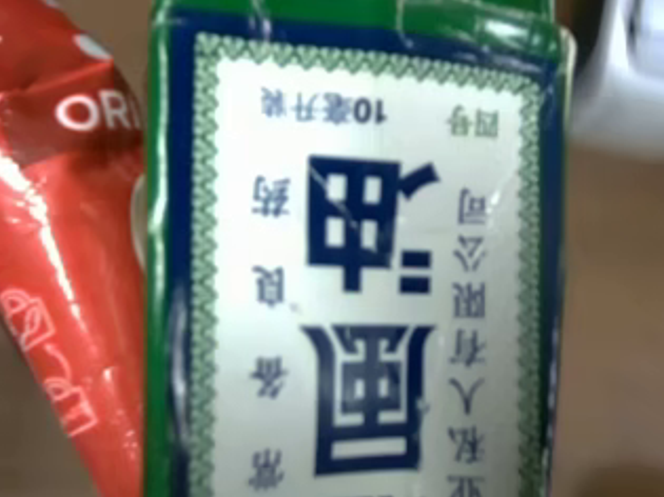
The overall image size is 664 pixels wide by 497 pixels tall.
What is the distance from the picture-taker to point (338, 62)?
6.2 cm

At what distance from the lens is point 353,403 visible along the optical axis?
0.06 meters

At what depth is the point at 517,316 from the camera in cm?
6.4

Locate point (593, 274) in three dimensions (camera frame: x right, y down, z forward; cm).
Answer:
(16.4, 1.7, 42.4)

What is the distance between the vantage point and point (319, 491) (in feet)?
0.20

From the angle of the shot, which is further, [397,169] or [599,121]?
[599,121]

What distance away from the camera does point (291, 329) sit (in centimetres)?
6.0

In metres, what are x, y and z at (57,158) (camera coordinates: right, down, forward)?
(-0.030, -0.010, 0.075)

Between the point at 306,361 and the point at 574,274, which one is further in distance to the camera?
the point at 574,274

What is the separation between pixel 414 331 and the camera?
0.205ft

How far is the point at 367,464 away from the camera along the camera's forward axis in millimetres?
61

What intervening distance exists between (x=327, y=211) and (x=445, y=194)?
0.037 feet

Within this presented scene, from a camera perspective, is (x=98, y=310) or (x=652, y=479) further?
(x=652, y=479)

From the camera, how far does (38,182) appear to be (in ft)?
0.24

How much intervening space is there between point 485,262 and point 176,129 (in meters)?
0.03

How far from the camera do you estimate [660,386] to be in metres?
0.42

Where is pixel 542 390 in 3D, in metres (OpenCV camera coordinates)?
(0.020, 0.014, 0.064)

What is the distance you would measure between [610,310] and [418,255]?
397mm

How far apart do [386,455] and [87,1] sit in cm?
39.9

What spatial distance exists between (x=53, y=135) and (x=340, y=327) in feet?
0.13

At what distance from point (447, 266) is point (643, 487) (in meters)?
0.41
